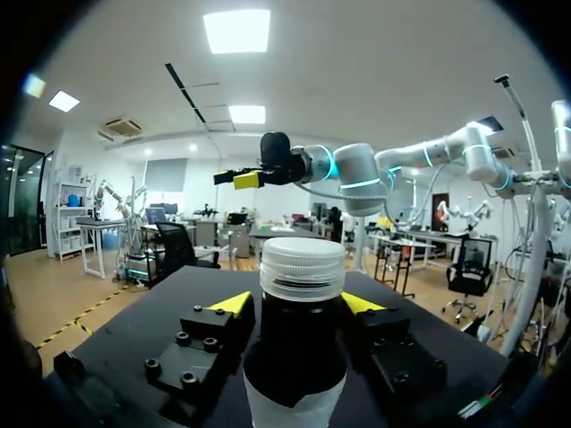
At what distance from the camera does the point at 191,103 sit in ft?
7.084

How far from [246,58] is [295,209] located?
11.756ft

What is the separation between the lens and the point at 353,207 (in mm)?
447

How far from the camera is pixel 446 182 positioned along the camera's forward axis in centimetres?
437.3

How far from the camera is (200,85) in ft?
5.803

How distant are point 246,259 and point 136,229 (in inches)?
89.20

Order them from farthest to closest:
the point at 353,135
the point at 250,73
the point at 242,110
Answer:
the point at 353,135
the point at 242,110
the point at 250,73

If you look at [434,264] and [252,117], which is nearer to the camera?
[252,117]

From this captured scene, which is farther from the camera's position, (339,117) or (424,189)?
(424,189)

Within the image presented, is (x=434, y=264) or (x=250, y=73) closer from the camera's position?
(x=250, y=73)

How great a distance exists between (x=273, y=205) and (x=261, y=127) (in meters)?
1.986

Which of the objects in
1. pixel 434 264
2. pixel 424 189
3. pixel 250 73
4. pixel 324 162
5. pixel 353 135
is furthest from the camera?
pixel 424 189

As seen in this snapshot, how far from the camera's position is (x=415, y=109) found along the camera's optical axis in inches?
74.26

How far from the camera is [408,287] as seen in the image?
8.977ft

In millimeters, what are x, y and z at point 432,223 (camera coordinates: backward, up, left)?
(-4593, -253, -4487)

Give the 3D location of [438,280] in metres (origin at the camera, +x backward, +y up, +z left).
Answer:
(-2.879, -1.370, -3.213)

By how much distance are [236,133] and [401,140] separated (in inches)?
124.79

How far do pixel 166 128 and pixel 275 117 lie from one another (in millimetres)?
2056

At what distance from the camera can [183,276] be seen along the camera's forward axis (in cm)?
51.5

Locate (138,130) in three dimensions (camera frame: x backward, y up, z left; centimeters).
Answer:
(-262.9, 164.1, 285.9)

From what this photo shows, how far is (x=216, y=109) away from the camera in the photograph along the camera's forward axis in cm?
241.5

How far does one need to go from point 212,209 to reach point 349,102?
3776mm

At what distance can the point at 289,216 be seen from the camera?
4611 mm
